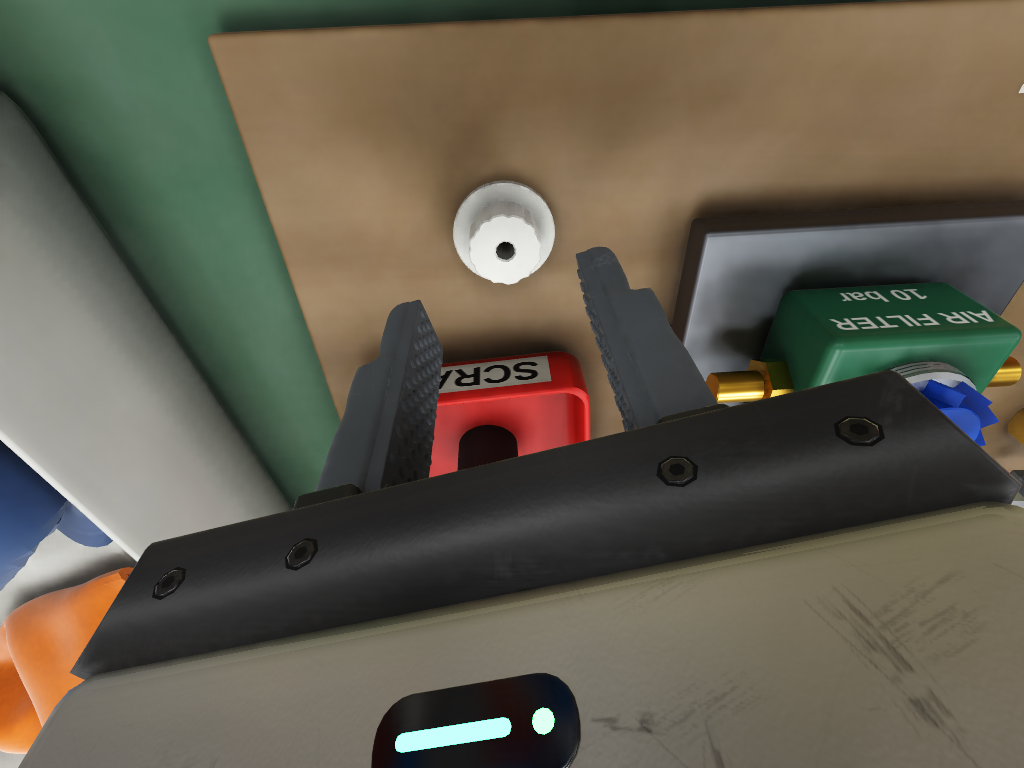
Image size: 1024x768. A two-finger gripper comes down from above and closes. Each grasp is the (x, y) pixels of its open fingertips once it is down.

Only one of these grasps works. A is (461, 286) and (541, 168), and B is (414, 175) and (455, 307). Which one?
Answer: A

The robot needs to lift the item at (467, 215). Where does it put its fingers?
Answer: [[438, 225], [567, 232]]

